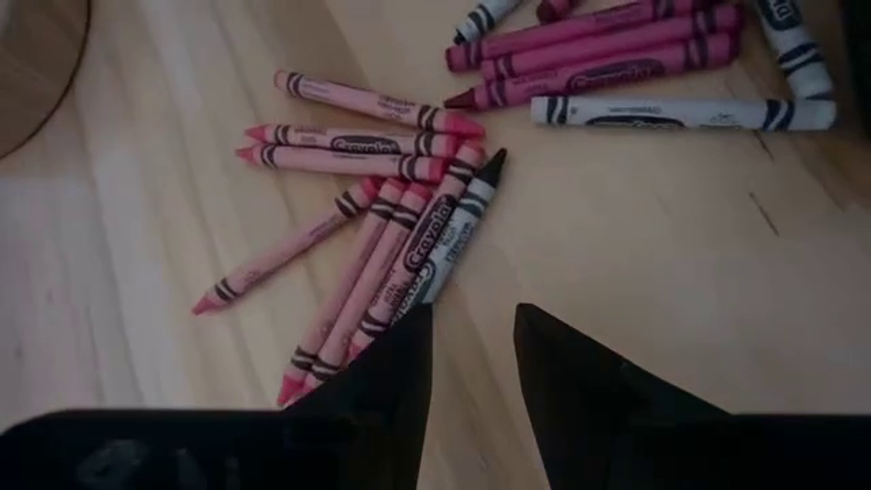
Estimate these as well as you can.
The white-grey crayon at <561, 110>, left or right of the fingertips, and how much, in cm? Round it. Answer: 3 centimetres right
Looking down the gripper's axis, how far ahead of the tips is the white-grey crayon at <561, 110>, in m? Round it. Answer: 0.05 metres
